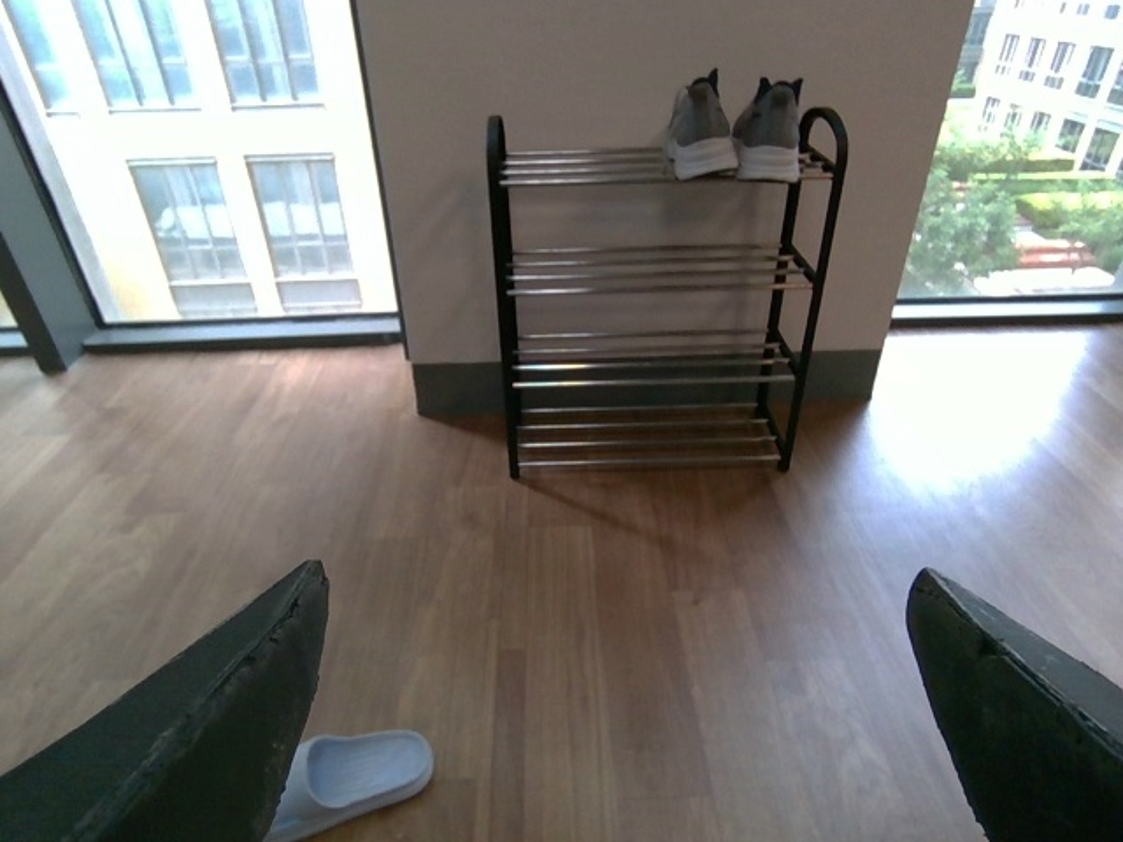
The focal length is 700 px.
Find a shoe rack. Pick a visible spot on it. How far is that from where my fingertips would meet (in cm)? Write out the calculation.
Where the fingertips would meet: at (617, 586), depth ≈ 10.0 cm
Shoe rack: at (739, 395), depth ≈ 134.4 cm
Forward = object depth - fingertip depth = 134.4 - 10.0 = 124.4 cm
Right of the fingertips ≈ 33.3 cm
Down from the fingertips ≈ -8.7 cm
Total distance = sqrt(forward^2 + right^2 + down^2) = sqrt(124.4^2 + 33.3^2 + (-8.7)^2) = 129.1 cm
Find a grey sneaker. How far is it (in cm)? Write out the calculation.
Position in the image: (699, 148)
Edges: (686, 86), (705, 172)
Size in the image = sqrt((705 - 686)^2 + (172 - 86)^2) = 88 px
Physical size ≈ 12.3 cm
Depth = focal length * physical size / size in the image = 700 * 12.3 / 88 = 97.8 cm
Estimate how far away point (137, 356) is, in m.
1.566
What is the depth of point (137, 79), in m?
1.400
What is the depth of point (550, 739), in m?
0.765
